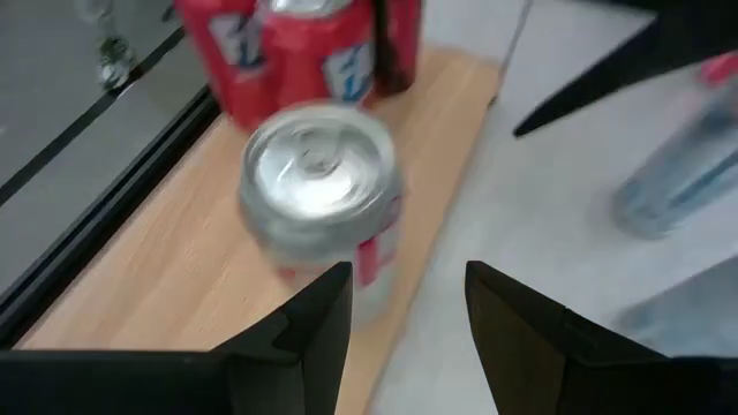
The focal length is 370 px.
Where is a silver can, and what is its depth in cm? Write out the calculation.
Position in the image: (321, 182)
Opposite edges: (242, 205), (397, 221)
Size in the image = sqrt((397 - 242)^2 + (221 - 205)^2) = 156 px
Real size ≈ 5.3 cm
Distance from the camera = focal length * real size / size in the image = 370 * 5.3 / 156 = 12.6 cm
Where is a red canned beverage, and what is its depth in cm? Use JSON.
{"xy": [318, 30], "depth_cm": 18.2}
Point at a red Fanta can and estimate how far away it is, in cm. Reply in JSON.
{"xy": [221, 22], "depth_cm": 21.2}
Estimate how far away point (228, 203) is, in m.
0.264
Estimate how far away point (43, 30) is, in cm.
183.6
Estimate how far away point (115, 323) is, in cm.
22.1
